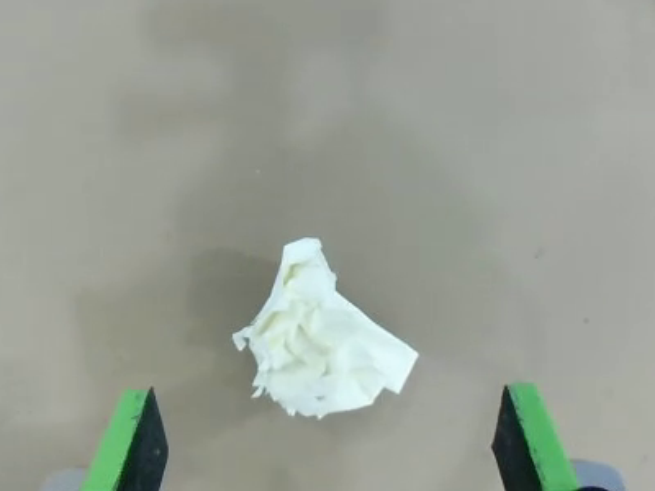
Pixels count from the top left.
How far is the point at <441, 359> away from the point at <559, 323> (centimetres)? Tell me briefly. Answer: Estimated: 5.1cm.
Give me the range from the camera to the point at <582, 270>. Report lengths in centimetres. Answer in a sentence. Answer: It's 22.2cm away.
Camera distance of the point at <518, 143> (centimetres)? Tell me briefly. Answer: 20.8cm.
What's the length of the vector from the point at <126, 241> to the point at <49, 264> (centimetres)? Tell me briefly. Answer: Just about 3.1cm.
Distance, the point at <130, 130> to the point at <518, 143> (centimetres)? Tell me briefly. Answer: Somewhere around 13.8cm.
Where along the depth axis is the point at <126, 241>, counting from the camera (centimetres)? Answer in a sentence. Answer: I'd say 19.9cm.
Is the distance from the camera to the point at <130, 130> greater than the distance to the point at <559, 323>? True or false? Answer: False.
Can you tell how far the point at <441, 359> is from the camera (centimetres)? Answer in a sentence. Answer: That's 22.1cm.
